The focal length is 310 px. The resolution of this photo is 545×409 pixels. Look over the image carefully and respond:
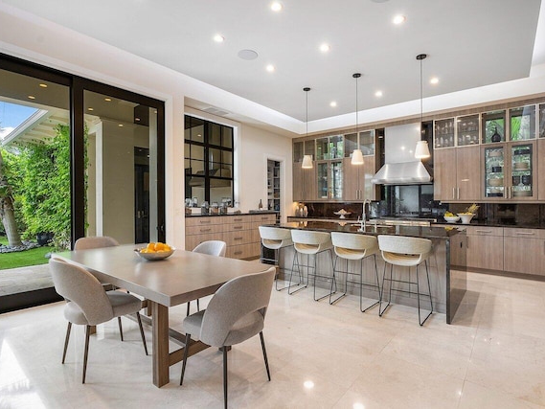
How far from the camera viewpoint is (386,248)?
127 inches

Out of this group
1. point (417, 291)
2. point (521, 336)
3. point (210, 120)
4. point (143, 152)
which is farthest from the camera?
point (210, 120)

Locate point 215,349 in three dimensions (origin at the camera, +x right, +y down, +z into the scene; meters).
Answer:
(-0.47, 1.22, 2.60)

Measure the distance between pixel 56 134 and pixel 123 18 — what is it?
1.62 metres

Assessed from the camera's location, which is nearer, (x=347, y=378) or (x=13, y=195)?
(x=347, y=378)

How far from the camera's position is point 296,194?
7.91 meters

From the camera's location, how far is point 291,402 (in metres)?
1.88

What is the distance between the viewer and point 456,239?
3.41m

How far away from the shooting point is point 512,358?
7.78 ft

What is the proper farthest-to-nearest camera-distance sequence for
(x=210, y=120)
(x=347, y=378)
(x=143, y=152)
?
(x=210, y=120) → (x=143, y=152) → (x=347, y=378)

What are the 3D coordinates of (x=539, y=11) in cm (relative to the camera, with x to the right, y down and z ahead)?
(275, -199, 310)

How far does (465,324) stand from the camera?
3.04 meters

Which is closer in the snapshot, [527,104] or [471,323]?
[471,323]

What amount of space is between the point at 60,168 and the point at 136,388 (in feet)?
9.75

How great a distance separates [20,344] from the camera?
8.76 feet

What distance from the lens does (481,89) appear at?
5.12 meters

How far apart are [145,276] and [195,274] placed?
12.6 inches

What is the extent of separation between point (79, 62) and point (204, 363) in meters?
3.73

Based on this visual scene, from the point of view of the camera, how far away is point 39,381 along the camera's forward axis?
6.98 feet

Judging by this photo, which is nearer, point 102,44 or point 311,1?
point 311,1

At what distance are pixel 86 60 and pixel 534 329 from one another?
5734 mm

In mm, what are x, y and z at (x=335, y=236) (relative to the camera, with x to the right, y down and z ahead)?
(755, 376, 3635)

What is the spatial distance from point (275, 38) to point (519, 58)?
3.30 meters
